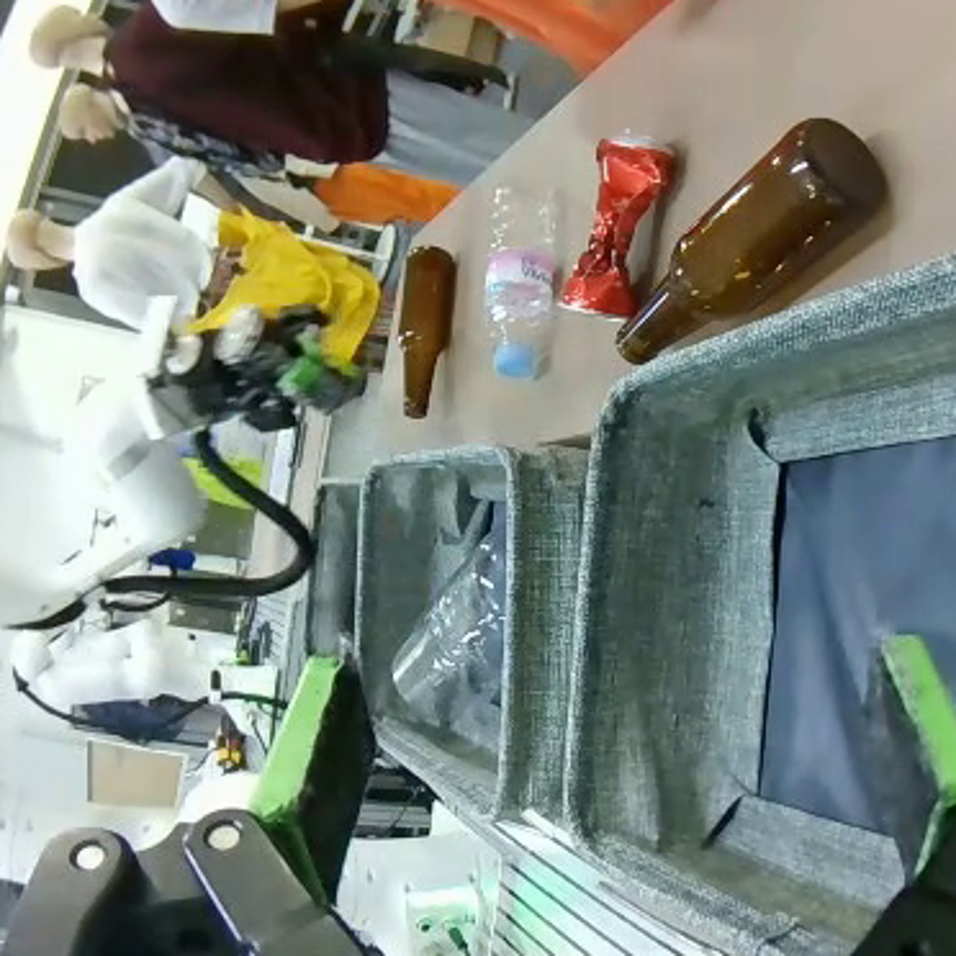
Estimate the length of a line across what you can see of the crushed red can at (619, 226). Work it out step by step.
Actual size ≈ 11.7 cm
Edge pixels: (598, 313), (642, 139)
Size in pixels = √((642 − 598)² + (313 − 139)²) = 179 px
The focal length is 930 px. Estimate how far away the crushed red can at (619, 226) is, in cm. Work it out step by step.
Depth = focal length × actual size / size in pixels = 930 × 11.7 / 179 = 60.8 cm
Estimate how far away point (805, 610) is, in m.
0.405
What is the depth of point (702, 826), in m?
0.415
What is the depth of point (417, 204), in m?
2.883
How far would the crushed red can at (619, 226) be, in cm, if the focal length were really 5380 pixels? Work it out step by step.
Depth = focal length × actual size / size in pixels = 5380 × 11.7 / 179 = 351.7 cm
